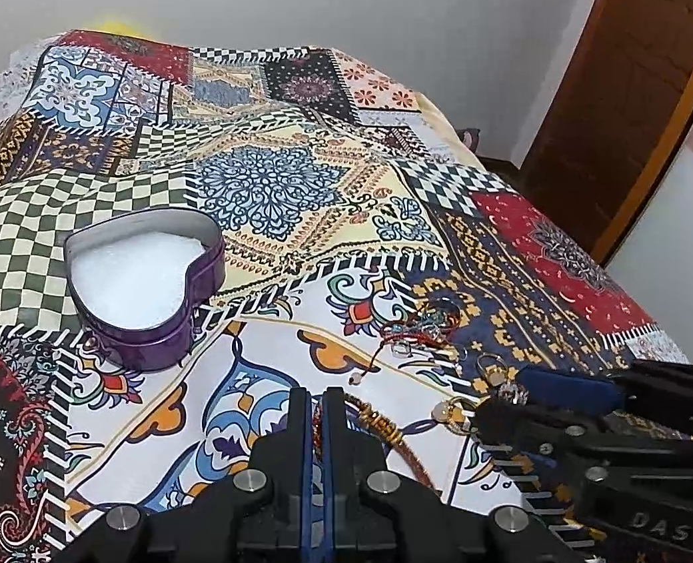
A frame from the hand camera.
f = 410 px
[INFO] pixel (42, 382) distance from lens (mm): 163
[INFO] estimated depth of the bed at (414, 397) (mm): 181
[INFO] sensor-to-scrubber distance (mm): Not in frame
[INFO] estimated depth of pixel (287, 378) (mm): 178
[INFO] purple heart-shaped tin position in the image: (148, 285)
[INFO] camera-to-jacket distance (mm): Can't see any jacket
